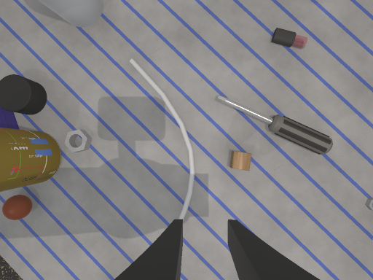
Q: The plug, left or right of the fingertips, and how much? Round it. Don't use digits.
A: Right: four inches
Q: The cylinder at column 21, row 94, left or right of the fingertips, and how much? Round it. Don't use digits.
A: Left: eight inches
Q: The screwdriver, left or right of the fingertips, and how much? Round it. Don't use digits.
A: Right: four inches
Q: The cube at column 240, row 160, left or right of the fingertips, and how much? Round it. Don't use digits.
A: Right: two inches
